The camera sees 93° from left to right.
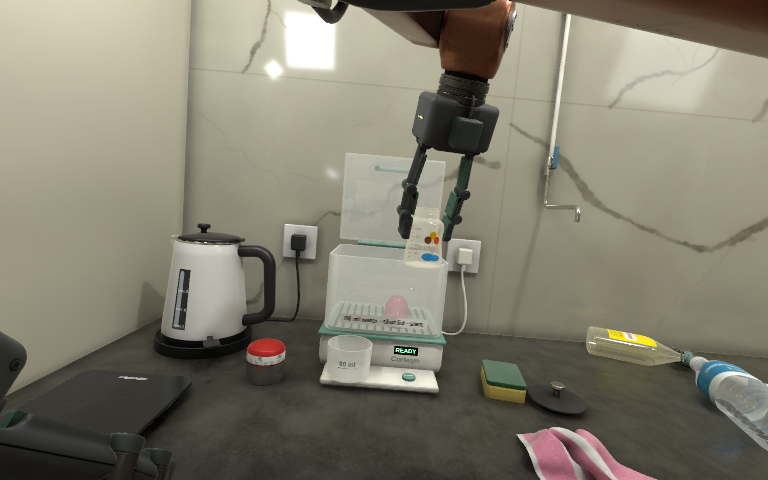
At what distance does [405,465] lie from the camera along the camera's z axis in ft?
1.455

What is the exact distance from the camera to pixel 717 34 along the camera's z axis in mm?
159

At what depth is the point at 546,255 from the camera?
0.944 meters

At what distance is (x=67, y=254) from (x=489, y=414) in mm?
719

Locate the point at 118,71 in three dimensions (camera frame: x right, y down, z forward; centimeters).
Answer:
(-48.3, -30.6, 66.9)

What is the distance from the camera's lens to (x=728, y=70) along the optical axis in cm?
90.5

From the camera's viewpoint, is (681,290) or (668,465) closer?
(668,465)

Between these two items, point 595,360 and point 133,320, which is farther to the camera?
point 595,360

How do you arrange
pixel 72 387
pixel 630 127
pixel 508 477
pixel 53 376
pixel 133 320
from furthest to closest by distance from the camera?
pixel 630 127 > pixel 133 320 > pixel 53 376 > pixel 72 387 > pixel 508 477

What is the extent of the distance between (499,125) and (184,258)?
764 mm

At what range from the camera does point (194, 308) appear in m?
0.674

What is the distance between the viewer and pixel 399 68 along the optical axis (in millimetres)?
900

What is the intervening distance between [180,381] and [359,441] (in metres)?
0.290

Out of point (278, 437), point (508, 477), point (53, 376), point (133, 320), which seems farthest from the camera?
point (133, 320)

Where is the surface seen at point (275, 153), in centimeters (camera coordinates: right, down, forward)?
(-27.0, -21.5, 91.7)

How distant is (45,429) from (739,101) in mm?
1337

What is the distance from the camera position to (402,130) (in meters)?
0.914

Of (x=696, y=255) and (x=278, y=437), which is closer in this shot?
(x=278, y=437)

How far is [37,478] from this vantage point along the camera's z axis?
138 mm

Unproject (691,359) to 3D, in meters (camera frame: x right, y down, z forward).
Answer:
(0.649, 0.252, 0.777)

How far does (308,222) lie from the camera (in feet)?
3.061

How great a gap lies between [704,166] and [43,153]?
4.463 ft

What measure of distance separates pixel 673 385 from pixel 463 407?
0.484 metres
